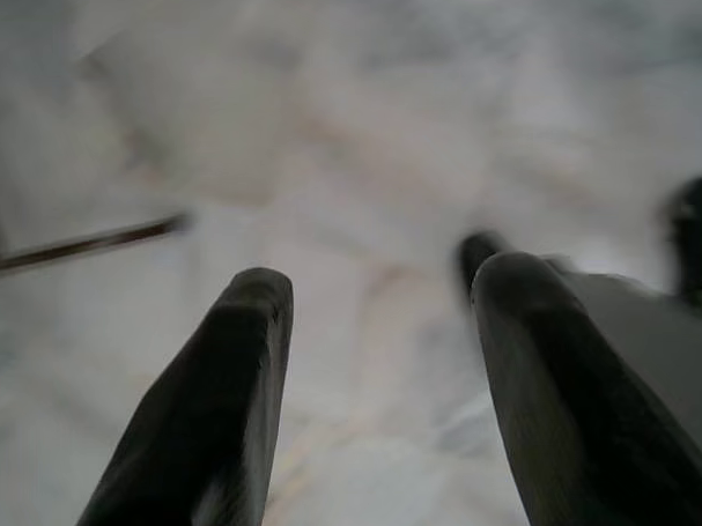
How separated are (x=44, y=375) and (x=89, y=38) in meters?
0.599

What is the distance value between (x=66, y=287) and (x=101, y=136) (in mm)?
269

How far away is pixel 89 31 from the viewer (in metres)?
0.815

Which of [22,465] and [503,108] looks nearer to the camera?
[503,108]

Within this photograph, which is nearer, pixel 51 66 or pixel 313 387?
pixel 313 387

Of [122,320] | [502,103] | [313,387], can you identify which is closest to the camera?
[502,103]

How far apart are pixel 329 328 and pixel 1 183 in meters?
0.662

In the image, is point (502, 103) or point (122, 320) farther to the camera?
point (122, 320)

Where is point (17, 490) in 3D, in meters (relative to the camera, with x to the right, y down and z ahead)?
(-0.622, 0.426, 0.883)

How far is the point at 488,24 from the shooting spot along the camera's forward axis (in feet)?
1.795

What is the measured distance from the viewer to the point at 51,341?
83.2 cm

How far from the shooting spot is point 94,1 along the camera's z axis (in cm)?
81.2

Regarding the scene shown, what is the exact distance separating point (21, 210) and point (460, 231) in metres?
0.763

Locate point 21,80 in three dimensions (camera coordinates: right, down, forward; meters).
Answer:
(-0.582, -0.323, 0.828)

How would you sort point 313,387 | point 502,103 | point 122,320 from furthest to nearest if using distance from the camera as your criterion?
1. point 122,320
2. point 313,387
3. point 502,103

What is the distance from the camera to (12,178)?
0.835 metres

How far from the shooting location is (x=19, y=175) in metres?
0.833

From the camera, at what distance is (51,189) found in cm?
82.6

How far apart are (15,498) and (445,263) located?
2.996 feet

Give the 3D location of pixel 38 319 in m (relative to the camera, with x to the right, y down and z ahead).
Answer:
(-0.552, 0.100, 0.832)

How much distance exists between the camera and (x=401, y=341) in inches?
25.09

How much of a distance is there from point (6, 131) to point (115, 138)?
20.6 cm

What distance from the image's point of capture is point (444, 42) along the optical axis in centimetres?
55.8
